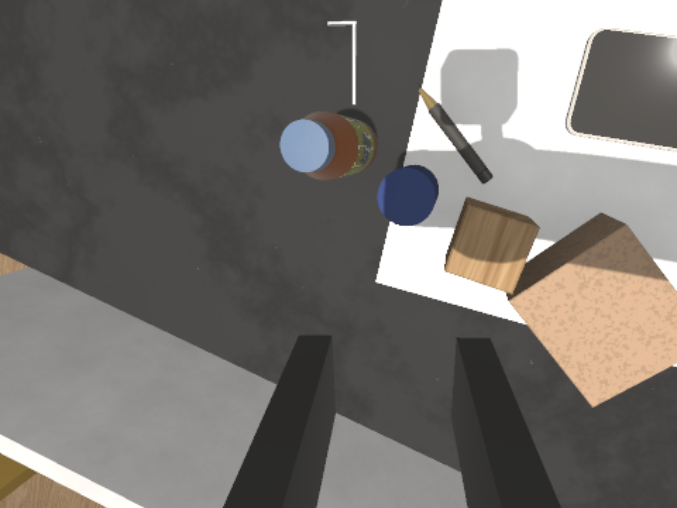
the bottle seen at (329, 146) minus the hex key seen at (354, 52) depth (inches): -3.3
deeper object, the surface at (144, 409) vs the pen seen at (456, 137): surface at (144, 409)
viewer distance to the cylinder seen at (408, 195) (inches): 11.2
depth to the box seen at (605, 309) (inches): 10.5
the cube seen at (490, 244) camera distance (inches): 11.0
